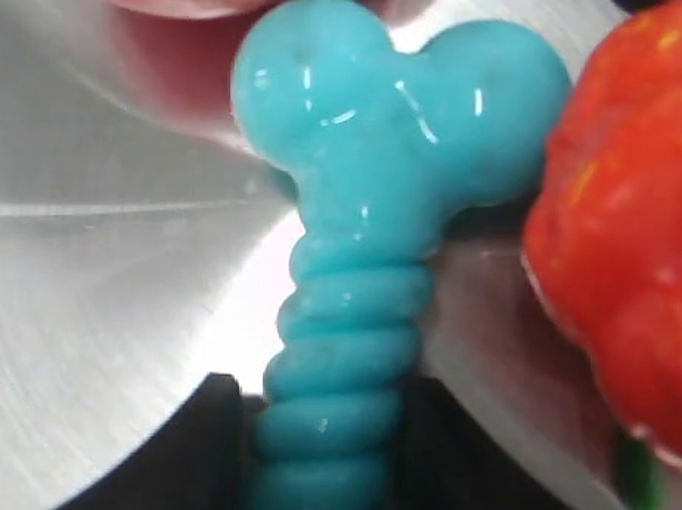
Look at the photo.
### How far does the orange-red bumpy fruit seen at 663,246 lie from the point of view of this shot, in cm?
8.0

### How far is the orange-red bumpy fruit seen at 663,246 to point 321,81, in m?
0.055

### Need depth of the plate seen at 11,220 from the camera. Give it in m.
0.139

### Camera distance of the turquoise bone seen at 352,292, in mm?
106

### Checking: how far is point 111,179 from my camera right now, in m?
0.140

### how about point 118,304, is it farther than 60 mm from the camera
yes

